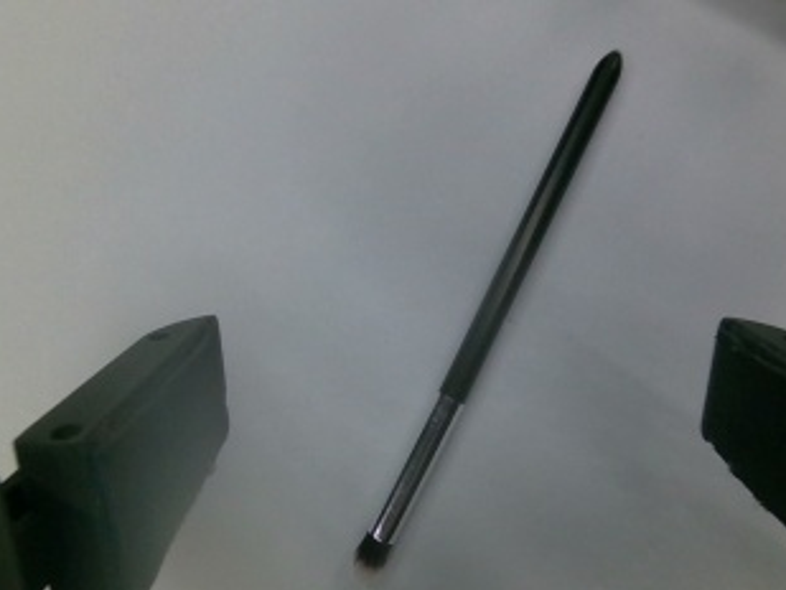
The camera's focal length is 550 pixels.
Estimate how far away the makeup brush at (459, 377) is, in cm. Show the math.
Physical span ≈ 15.4 cm
Edges: (367, 565), (618, 54)
Apparent span = √((618 − 367)² + (565 − 54)²) = 569 px
Distance from the camera = focal length × physical span ÷ apparent span = 550 × 15.4 ÷ 569 = 14.9 cm
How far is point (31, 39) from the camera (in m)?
0.182
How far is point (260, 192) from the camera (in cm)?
16.4
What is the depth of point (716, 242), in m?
0.143
